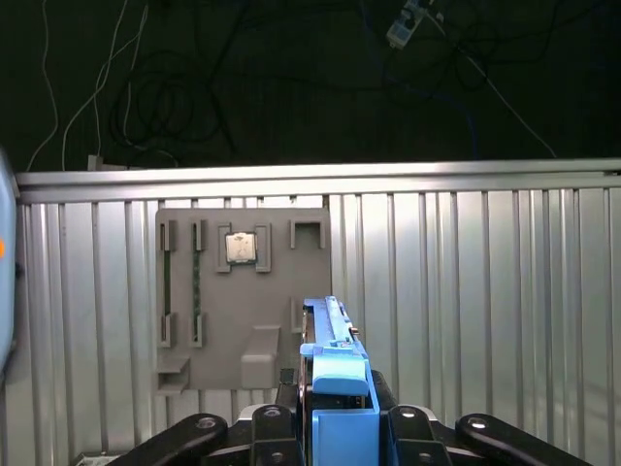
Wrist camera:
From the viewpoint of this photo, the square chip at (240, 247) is 448 mm away.
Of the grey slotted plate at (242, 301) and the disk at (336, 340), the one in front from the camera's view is the disk.
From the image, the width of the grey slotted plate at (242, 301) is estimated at 193 mm.
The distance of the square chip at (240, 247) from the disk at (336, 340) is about 306 mm.
